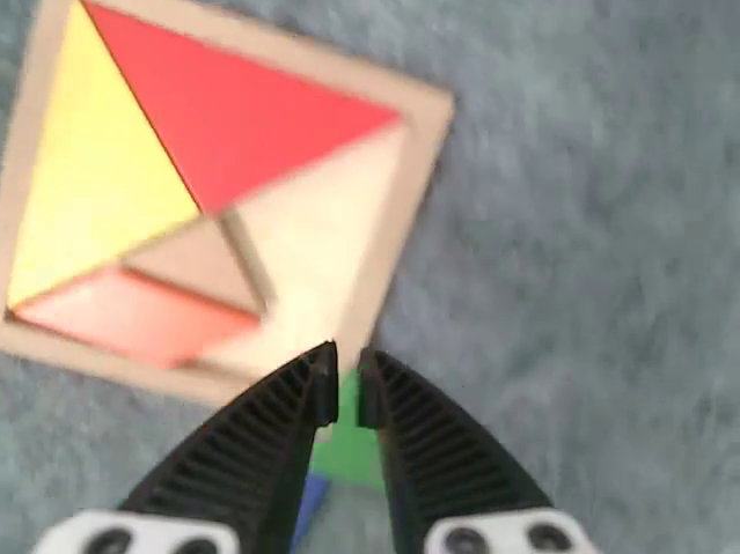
Looking at this photo, is the wooden tray at (x=424, y=161) or the spot at pixel (x=649, y=371) farther from where the picture was taken?
[a] the spot at pixel (x=649, y=371) [b] the wooden tray at (x=424, y=161)
a
how far away is the spot at pixel (x=265, y=443) from the camera in this shot
[a] 18.7 cm [b] 37.1 cm [c] 4.8 cm [d] 9.4 cm
d
How far does the red triangle at (x=236, y=120) sit from the wooden tray at (x=424, y=161)?
[a] 6.0 cm [b] 3.5 cm
a
